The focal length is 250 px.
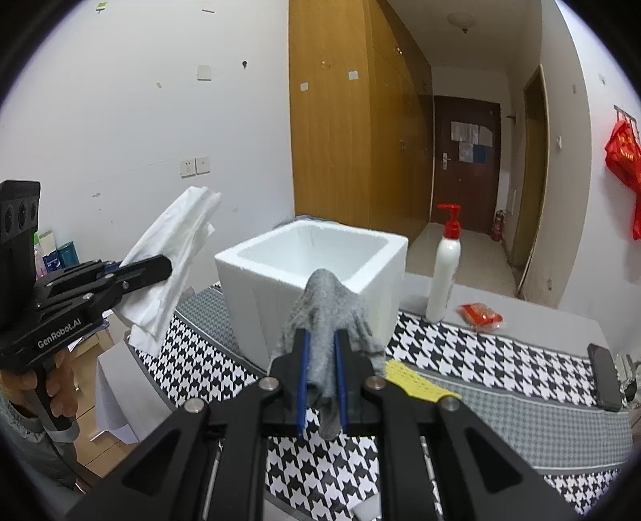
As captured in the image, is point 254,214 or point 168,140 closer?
point 168,140

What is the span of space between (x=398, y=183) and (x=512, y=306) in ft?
5.39

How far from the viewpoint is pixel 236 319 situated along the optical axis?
0.933ft

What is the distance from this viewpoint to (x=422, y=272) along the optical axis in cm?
210.0

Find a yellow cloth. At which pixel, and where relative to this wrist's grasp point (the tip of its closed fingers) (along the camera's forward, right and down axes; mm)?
[416,384], offset (131, 115, 99)

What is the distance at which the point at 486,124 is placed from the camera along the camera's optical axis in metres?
2.38

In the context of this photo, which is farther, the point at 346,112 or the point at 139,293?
the point at 346,112

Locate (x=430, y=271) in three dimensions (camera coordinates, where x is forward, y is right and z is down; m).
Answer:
(2.093, 0.995, -0.009)

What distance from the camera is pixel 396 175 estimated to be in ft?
5.73

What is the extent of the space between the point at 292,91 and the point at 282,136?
1.128 feet

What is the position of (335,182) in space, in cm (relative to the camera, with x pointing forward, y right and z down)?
(146.6, 9.0, -56.3)

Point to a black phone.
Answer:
[603,377]

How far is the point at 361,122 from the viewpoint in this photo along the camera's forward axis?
1200 mm

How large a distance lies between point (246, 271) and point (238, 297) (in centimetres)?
4.4

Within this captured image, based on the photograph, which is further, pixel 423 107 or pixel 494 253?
pixel 494 253

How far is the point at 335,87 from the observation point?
46.07 inches

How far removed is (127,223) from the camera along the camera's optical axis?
802 millimetres

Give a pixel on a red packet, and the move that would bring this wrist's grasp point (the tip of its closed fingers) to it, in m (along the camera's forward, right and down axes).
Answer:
(480, 315), offset (0.221, 0.271, 0.036)

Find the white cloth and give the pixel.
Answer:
(176, 240)

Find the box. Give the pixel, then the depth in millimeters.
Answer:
(248, 289), 239 millimeters

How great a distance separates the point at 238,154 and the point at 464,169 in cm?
315.4

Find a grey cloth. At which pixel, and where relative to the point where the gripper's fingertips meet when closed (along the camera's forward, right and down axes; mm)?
(329,304), offset (-10, 3, -21)

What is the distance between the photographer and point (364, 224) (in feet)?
4.85
